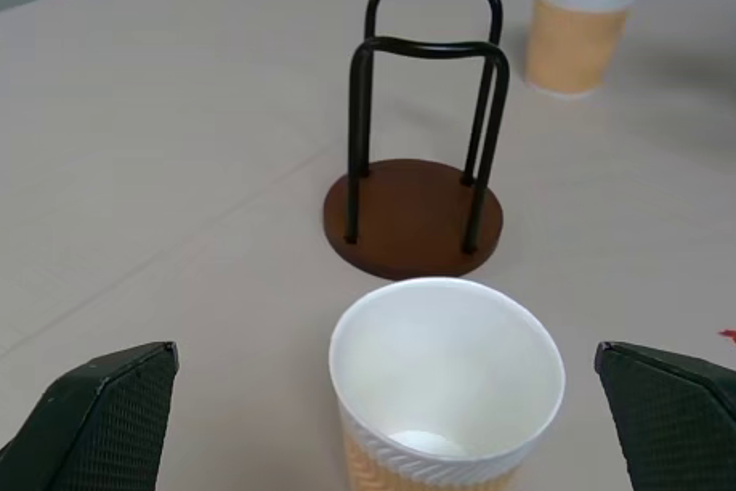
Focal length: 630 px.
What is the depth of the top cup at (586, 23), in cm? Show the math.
Physical size ~ 6.4 cm
Edges: (536, 2), (619, 37)
Size in pixels = sqrt((619 - 536)**2 + (37 - 2)**2) = 90 px
Distance = focal length * physical size / size in pixels = 630 * 6.4 / 90 = 44.8 cm
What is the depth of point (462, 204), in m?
0.37
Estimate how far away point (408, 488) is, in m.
0.20
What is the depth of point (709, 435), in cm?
7.5
